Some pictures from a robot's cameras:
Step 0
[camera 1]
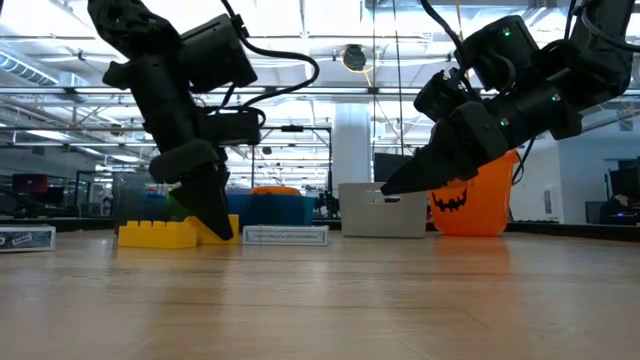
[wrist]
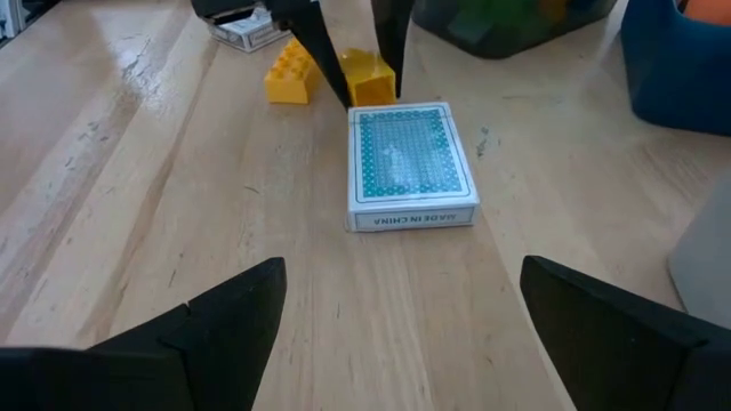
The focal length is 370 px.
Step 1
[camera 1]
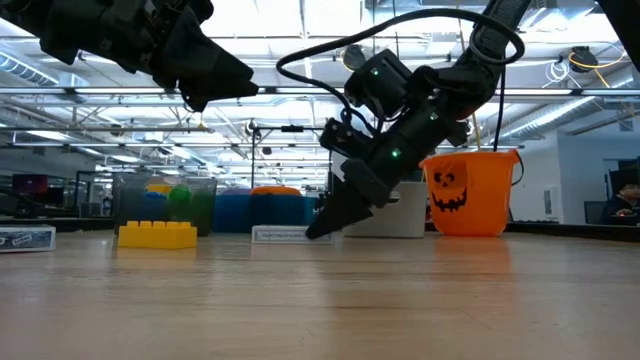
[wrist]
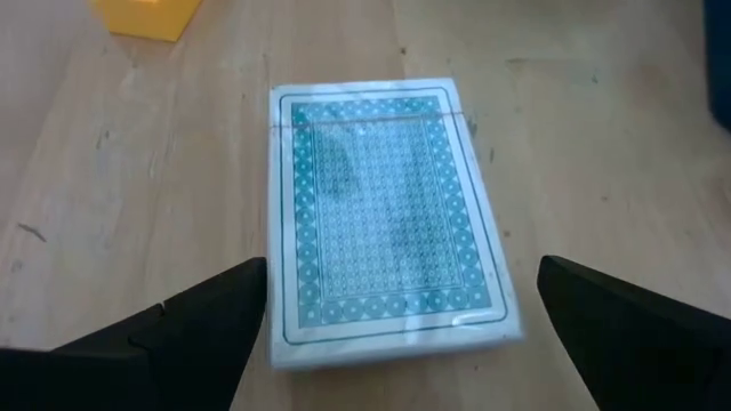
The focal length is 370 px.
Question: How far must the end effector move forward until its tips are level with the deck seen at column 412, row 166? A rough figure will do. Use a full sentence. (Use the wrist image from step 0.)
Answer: Measured along the approach axis, the fingertips are short of the deck seen at column 412, row 166 by 11 cm.

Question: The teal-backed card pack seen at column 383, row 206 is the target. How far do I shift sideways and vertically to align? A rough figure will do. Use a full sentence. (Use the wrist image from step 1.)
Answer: The planar move that aligns the end effector with the teal-backed card pack seen at column 383, row 206 is 1 cm left and 2 cm up.

